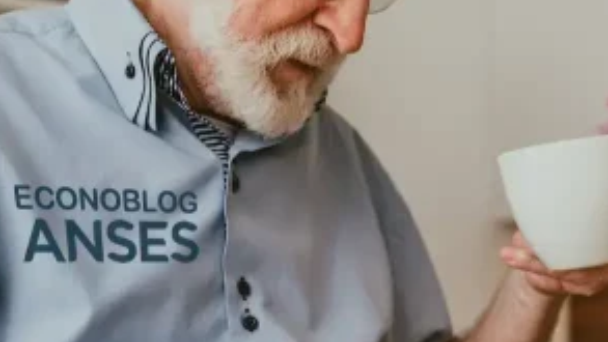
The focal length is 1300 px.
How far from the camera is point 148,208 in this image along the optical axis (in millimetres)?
938

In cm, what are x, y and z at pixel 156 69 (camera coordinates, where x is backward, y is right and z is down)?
(-97, -11, -8)

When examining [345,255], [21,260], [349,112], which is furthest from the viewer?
[349,112]

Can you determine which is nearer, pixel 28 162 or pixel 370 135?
pixel 28 162

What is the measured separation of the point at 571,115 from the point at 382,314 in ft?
3.91

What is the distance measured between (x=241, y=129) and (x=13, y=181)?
0.68ft

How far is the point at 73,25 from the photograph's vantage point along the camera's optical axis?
3.35ft

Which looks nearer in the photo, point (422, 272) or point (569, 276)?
point (569, 276)

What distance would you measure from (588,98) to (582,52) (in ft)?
0.26

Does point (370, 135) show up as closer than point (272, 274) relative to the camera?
No

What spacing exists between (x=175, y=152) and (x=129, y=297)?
12 cm

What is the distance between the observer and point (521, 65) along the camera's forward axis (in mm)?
2276

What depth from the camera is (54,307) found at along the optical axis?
0.88 meters

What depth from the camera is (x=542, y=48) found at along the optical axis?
223 cm

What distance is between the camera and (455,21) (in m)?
2.39

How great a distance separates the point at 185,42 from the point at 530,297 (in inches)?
13.6

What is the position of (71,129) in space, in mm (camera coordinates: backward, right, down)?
(-948, -169, -30)

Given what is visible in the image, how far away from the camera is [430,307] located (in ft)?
3.70

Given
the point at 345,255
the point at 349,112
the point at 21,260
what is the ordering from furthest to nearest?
1. the point at 349,112
2. the point at 345,255
3. the point at 21,260

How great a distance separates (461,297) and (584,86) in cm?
48

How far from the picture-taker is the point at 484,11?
237 centimetres

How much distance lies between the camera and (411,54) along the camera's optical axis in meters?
2.38

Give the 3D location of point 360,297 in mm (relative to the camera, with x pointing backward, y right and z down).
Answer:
(-1037, 45, 102)
